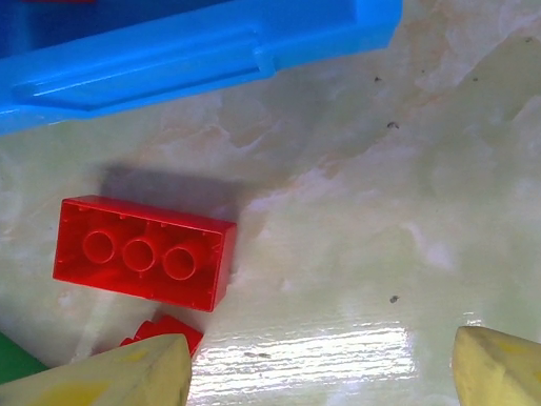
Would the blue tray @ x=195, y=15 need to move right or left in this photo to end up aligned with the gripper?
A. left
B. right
B. right
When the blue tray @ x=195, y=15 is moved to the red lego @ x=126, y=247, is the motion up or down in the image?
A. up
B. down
B. down
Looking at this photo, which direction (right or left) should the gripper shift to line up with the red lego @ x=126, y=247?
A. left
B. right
A. left
